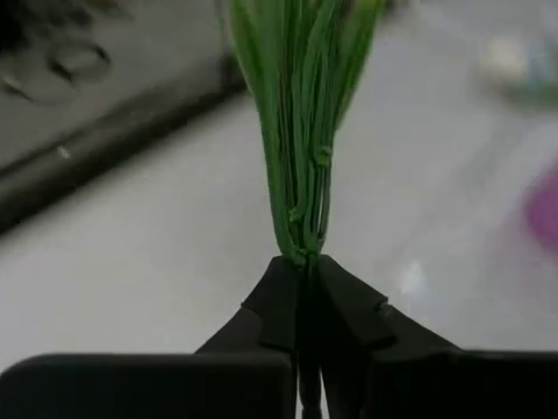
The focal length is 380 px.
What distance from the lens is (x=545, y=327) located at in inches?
8.67

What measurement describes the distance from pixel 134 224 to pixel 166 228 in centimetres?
2.3

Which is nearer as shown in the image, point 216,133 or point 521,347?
point 521,347

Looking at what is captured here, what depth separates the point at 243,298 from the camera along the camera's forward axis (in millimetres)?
225

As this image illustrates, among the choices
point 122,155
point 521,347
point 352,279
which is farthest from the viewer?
point 122,155

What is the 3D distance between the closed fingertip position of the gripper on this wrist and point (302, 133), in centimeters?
4.4

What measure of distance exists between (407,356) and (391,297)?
0.601ft

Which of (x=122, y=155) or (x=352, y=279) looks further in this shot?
(x=122, y=155)

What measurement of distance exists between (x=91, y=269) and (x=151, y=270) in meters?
0.039

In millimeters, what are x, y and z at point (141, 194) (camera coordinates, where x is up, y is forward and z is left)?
(11, 269, 100)

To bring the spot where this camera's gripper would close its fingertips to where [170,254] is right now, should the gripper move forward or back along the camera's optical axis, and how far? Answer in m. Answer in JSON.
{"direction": "forward", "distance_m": 0.131}

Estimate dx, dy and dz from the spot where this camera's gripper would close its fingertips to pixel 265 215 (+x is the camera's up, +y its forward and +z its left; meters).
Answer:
(0.016, 0.154, 0.015)

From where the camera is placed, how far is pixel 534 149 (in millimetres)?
310

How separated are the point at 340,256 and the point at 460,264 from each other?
77mm

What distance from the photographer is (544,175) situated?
0.293 metres

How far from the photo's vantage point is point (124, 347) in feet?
0.670

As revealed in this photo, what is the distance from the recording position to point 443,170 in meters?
0.293

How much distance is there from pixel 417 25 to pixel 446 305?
0.337 meters

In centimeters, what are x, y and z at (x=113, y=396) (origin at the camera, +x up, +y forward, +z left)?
(-1.7, 3.4, 1.5)

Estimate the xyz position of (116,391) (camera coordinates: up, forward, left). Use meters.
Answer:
(-0.017, 0.034, 0.015)

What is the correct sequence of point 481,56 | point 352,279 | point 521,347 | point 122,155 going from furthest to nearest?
point 481,56 > point 122,155 > point 521,347 > point 352,279

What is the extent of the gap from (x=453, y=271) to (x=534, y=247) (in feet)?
0.202

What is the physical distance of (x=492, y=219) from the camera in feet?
0.874

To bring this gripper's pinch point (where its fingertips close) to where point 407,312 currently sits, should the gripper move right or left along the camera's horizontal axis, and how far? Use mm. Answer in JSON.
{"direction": "right", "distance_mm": 69}

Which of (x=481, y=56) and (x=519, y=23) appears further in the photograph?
(x=519, y=23)

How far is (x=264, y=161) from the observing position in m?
0.295

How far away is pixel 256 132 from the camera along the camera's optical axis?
12.36 inches
